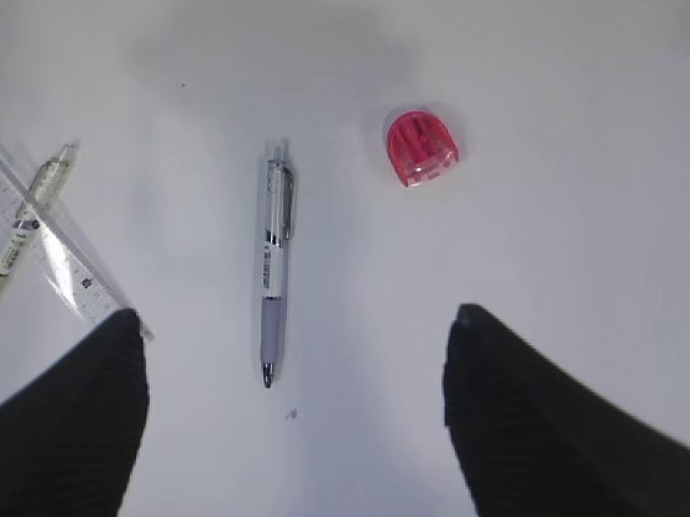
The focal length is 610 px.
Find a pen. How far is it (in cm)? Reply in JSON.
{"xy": [278, 173], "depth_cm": 36.9}
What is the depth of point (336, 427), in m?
0.374
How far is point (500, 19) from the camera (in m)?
0.357
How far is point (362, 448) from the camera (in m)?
0.371
